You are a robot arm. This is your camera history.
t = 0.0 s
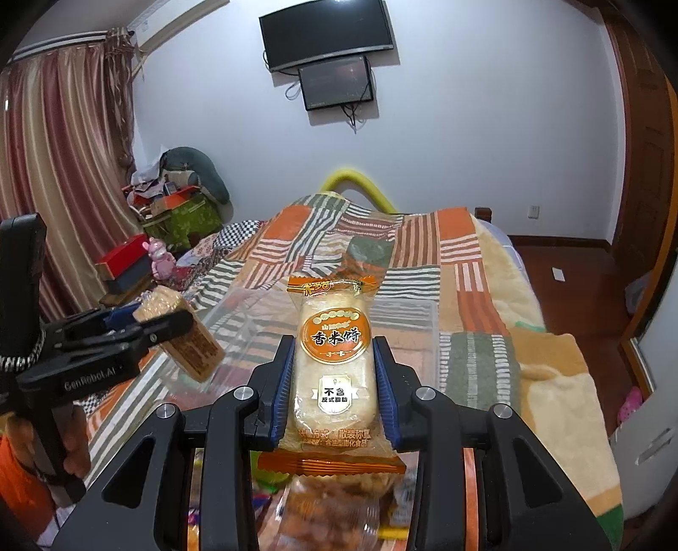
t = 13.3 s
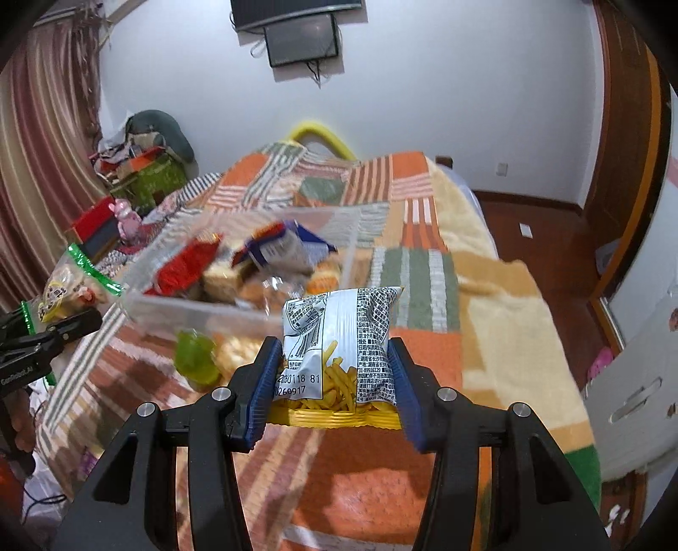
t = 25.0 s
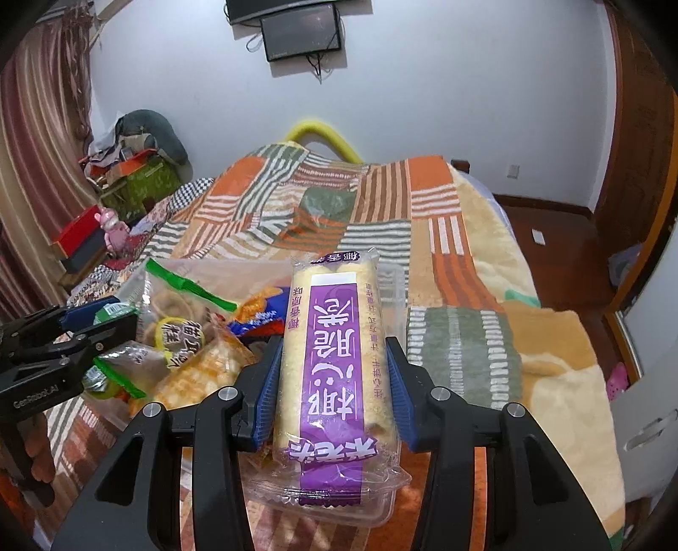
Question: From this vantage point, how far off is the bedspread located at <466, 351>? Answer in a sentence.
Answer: It's 7.2 inches away.

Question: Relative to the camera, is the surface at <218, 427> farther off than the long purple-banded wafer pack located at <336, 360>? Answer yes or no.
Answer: No

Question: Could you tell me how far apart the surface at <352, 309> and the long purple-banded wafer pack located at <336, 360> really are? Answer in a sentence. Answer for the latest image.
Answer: It comes to 1.0 inches.

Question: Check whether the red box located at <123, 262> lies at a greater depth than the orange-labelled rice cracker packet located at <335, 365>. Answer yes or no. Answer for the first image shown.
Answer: Yes

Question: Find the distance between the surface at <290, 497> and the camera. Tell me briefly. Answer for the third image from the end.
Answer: About 5.9 inches from the camera.

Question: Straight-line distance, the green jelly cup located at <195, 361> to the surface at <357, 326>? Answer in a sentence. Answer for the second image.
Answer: My estimate is 6.2 inches.

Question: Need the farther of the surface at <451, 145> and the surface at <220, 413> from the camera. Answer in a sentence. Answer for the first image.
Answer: My answer is the surface at <451, 145>.

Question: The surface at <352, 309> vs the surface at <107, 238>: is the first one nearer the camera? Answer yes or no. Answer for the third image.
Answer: Yes

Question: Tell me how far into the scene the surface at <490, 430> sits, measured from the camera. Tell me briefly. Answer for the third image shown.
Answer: Maybe 2.4 inches.

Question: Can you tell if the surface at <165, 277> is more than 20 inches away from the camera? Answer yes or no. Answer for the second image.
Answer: No

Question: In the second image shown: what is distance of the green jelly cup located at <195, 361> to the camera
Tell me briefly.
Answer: Estimated at 7.5 inches.

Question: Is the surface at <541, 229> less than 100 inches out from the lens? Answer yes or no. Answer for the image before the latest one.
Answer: Yes

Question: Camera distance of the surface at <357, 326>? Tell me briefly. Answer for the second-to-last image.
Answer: Somewhere near 4.2 inches.

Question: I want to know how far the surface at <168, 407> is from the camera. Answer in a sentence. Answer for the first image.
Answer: I'd say 2.6 inches.

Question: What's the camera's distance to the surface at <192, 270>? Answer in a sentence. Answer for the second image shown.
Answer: It's roughly 10.0 inches from the lens.

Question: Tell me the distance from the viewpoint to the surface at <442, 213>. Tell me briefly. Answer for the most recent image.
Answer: 17.9 inches, roughly.

